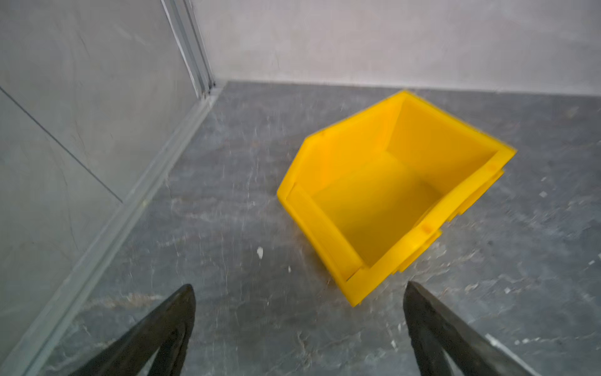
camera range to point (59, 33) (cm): 21.9
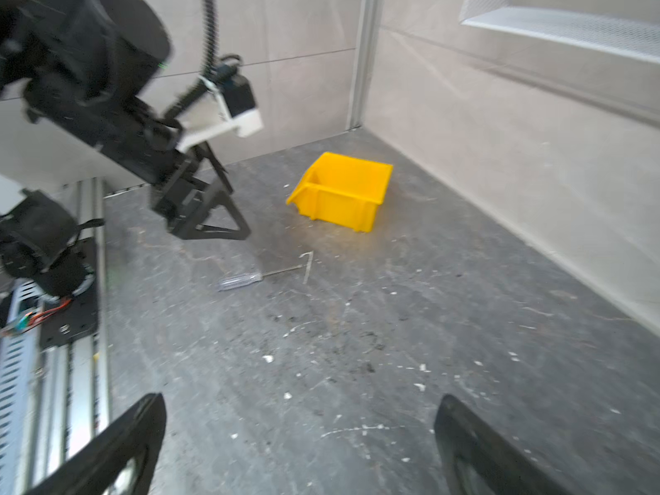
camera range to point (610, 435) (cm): 34.9
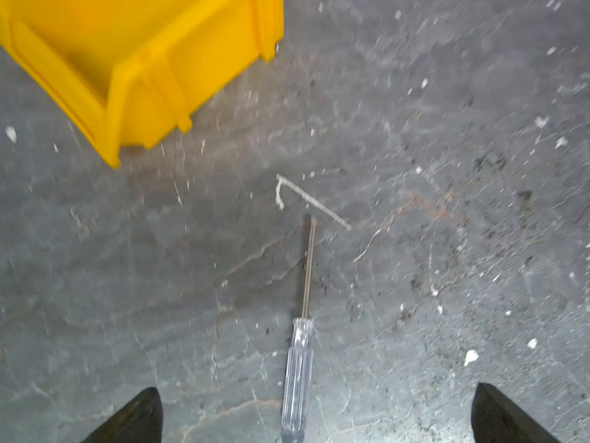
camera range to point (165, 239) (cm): 23.9
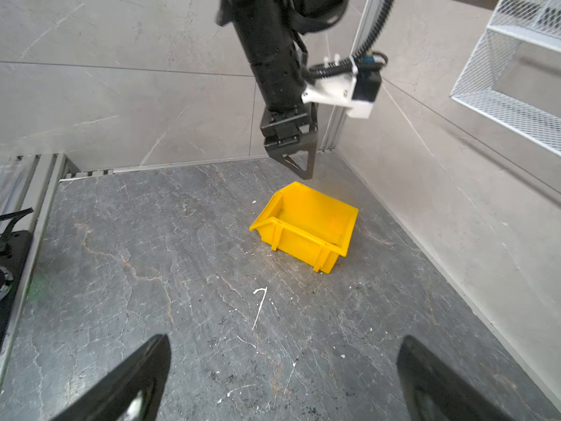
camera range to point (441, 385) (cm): 7.0
